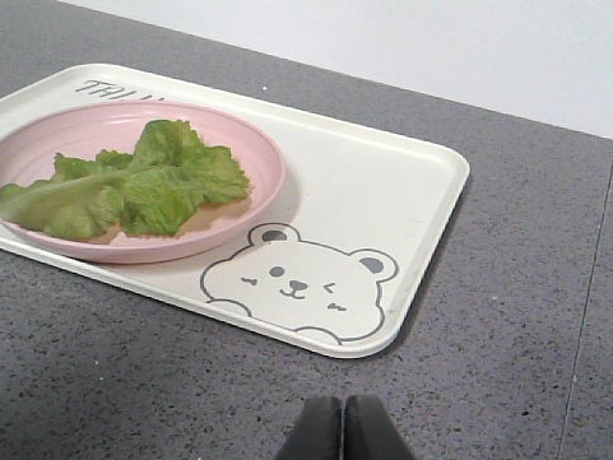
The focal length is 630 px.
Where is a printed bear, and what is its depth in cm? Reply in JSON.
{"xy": [315, 289], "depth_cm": 39.5}
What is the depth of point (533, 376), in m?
0.357
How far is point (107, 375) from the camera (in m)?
0.326
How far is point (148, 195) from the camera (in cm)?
42.1
